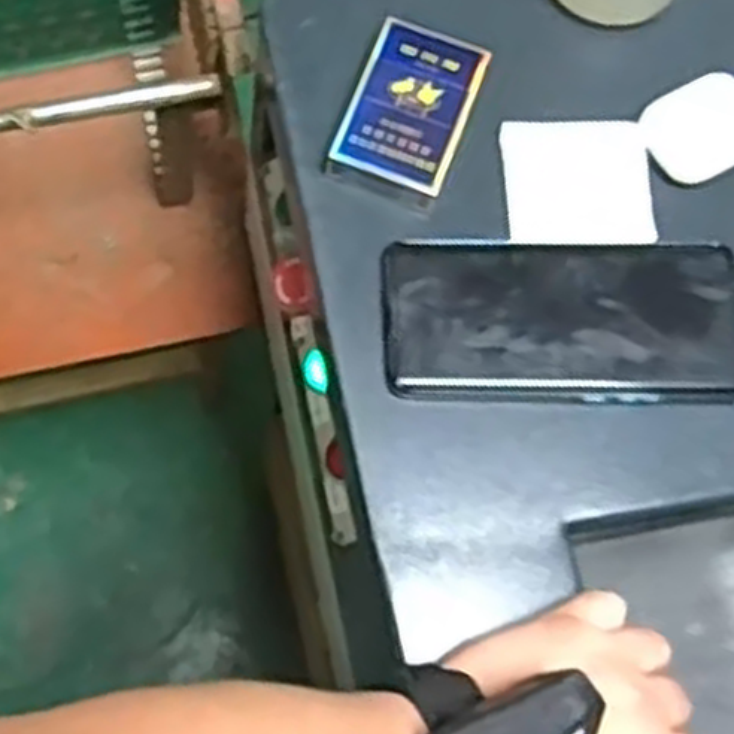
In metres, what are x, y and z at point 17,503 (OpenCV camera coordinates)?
(-0.410, 0.160, 1.329)

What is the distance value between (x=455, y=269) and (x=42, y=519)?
899 millimetres

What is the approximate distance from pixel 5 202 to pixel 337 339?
0.465 m

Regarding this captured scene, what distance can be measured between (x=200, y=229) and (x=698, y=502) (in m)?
0.478

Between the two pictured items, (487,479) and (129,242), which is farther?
(129,242)

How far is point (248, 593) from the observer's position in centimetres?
136.7

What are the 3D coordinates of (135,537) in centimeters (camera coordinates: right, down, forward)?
(-27.4, 19.9, 135.3)

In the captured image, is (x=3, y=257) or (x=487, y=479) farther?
(x=3, y=257)

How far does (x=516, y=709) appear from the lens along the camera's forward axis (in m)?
0.435

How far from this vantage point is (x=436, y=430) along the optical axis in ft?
1.844

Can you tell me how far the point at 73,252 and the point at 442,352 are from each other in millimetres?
442

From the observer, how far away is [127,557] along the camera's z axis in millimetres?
1349

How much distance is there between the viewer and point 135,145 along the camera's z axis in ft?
3.040

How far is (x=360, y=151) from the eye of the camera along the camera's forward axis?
56.8 centimetres

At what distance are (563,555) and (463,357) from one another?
0.327ft

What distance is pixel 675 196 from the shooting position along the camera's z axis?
60.4cm

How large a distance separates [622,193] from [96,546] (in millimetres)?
915

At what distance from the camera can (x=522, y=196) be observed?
59.1 centimetres

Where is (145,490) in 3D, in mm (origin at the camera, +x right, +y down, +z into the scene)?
(-268, 147, 1384)

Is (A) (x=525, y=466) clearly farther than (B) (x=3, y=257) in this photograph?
No

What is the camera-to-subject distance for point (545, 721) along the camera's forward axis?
1.432ft
